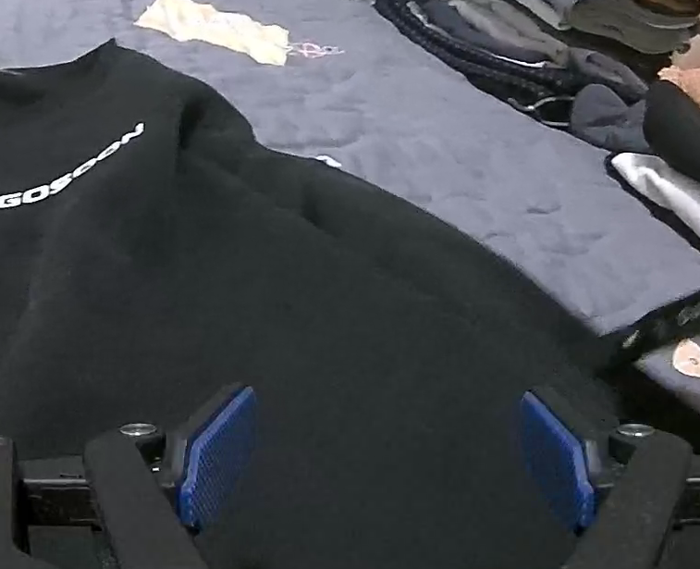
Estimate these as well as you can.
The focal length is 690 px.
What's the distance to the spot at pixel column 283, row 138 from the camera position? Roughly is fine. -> Roughly 57 centimeters
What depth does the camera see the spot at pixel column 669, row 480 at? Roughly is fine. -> Roughly 8 centimeters
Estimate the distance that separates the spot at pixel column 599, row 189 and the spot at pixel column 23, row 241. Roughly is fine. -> Roughly 56 centimeters
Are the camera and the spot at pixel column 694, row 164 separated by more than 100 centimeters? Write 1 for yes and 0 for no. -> 0
